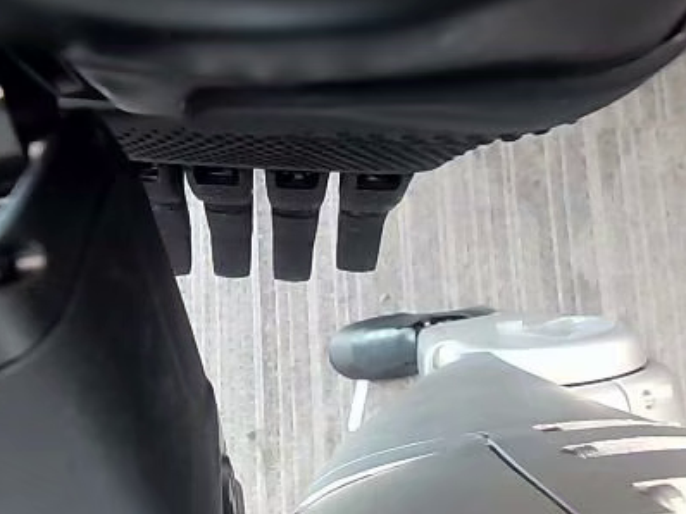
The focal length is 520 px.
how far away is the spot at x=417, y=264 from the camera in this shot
59.0cm
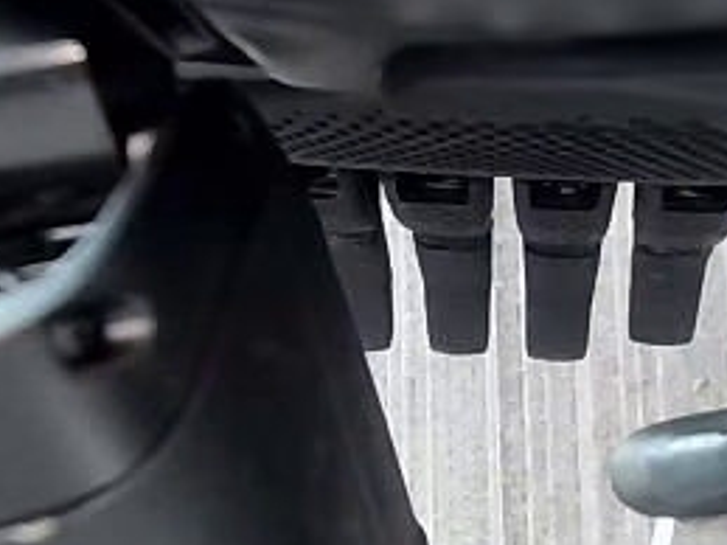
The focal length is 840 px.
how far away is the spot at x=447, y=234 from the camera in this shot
13.9cm
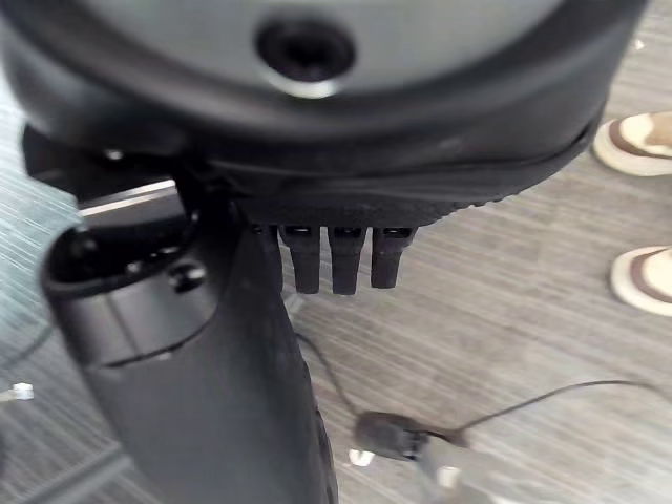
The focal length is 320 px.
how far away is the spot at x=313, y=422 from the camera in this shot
7.9cm
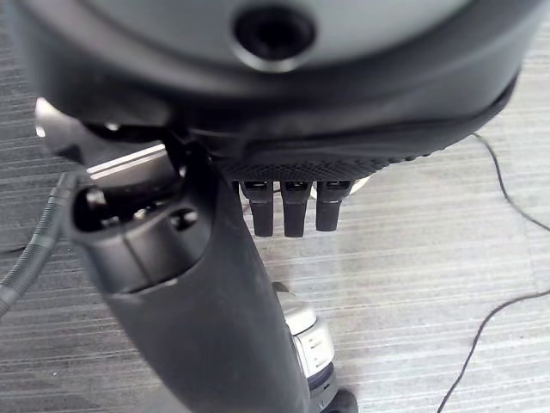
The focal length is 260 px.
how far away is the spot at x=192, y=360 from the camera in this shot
6.4cm
